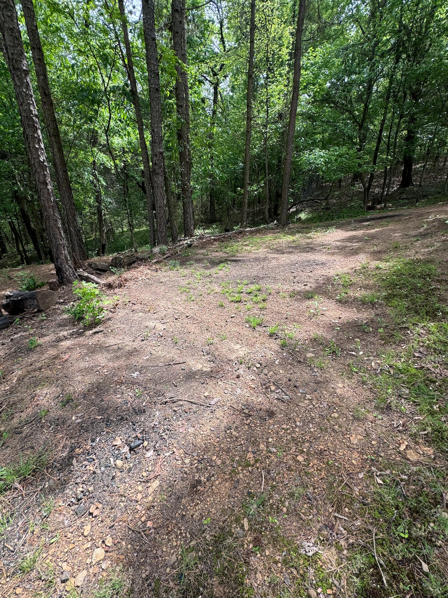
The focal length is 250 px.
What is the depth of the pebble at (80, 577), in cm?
146.5
